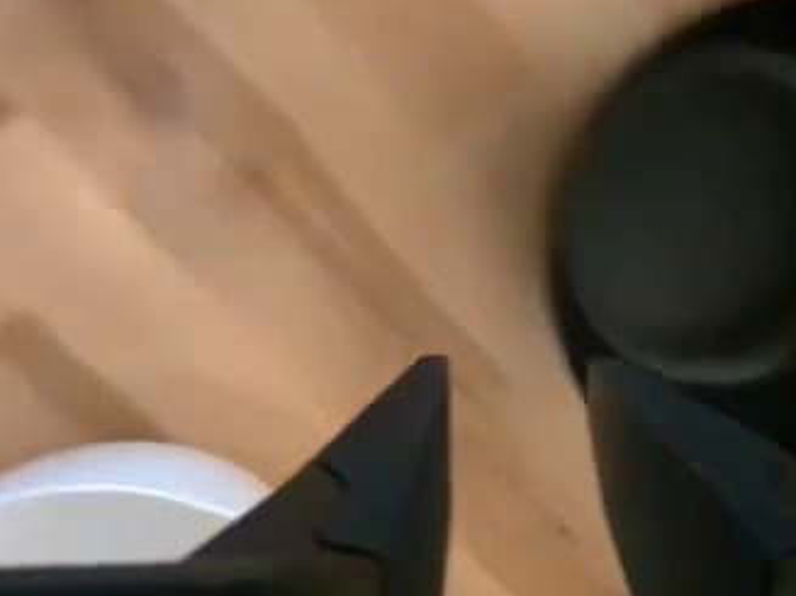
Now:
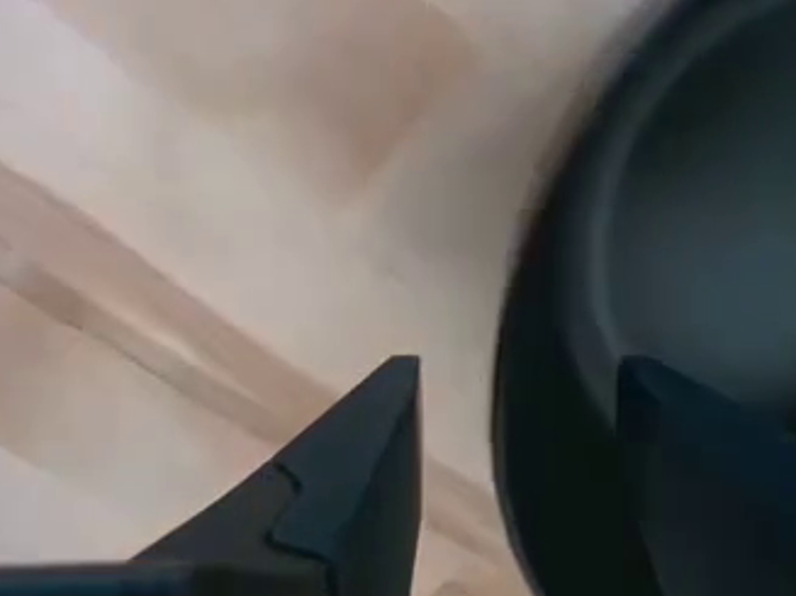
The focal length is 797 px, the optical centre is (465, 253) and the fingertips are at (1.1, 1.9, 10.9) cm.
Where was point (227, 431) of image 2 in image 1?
[340, 287]
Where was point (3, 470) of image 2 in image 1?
[191, 302]
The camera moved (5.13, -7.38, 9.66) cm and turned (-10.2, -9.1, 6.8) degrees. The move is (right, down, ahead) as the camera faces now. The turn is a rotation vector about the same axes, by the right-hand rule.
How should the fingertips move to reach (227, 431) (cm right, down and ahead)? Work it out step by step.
In image 1: (340, 287)
Lens distortion: small
Corrected for the turn = (340, 287) rotated by (10.2, 9.1, -6.8) degrees = (464, 152)
Shift in y = 152 − 431 = -279 px
Pixels from centre = 152 − 253 = -101 px
Depth = (focal length × move down − pixels from centre × move ahead) / shift = (797 × (-7.38) − (-101) × 9.66) / (-279) = (-5881.86 − (-975.66)) / (-279) = -4906.2 / (-279) = 17.6 cm
Right of the camera = (x − centre x) × depth / focal length = (227 − 465) × 17.6 / 797 = -5.3 cm
Down from the camera = (y − centre y) × depth / focal length = (431 − 253) × 17.6 / 797 = 3.9 cm
From the fingertips = (right, down, depth) − fingertips = (-5.3, 3.9, 17.6) − (1.1, 1.9, 10.9) = (-6.4, 2.0, 6.7) cm
Between the fingers? no
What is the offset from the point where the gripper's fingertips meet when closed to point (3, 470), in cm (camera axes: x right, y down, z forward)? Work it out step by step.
In image 1: (191, 302)
Lens distortion: small
Corrected for the turn = (191, 302) rotated by (10.2, 9.1, -6.8) degrees = (325, 184)
Shift in x = 325 − 3 = 322 px
Pixels from centre = 325 − 465 = -140 px
Depth = (focal length × move right − pixels from centre × move ahead) / shift = (797 × 5.13 − (-140) × 9.66) / 322 = (4088.61 − (-1352.4)) / 322 = 5441.01 / 322 = 16.9 cm
Right of the camera = (x − centre x) × depth / focal length = (3 − 465) × 16.9 / 797 = -9.8 cm
Down from the camera = (y − centre y) × depth / focal length = (470 − 253) × 16.9 / 797 = 4.6 cm
From the fingertips = (right, down, depth) − fingertips = (-9.8, 4.6, 16.9) − (1.1, 1.9, 10.9) = (-10.9, 2.7, 6.0) cm
Between the fingers? no
